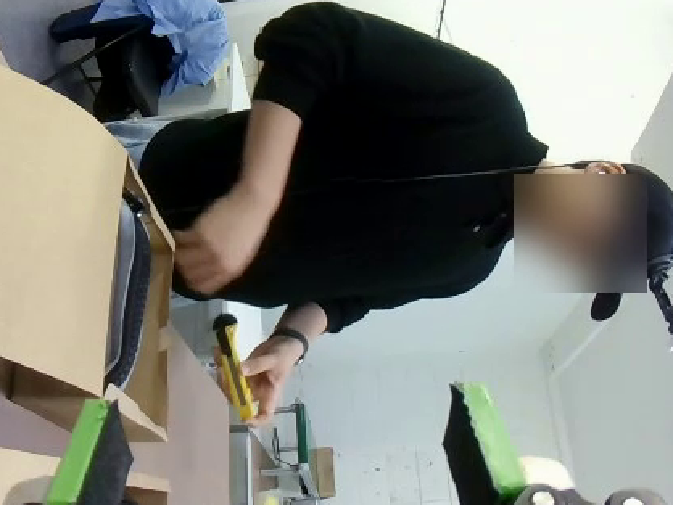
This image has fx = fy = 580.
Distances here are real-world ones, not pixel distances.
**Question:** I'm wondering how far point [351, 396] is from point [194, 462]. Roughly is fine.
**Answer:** 302 cm

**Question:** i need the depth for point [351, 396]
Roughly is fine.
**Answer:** 387 cm

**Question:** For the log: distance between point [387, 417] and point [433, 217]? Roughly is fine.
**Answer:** 313 cm

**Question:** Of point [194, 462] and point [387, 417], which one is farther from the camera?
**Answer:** point [387, 417]

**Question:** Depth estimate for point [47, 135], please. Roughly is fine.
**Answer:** 42 cm

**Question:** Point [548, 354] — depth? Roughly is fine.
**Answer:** 418 cm

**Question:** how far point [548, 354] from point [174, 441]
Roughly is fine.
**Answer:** 384 cm

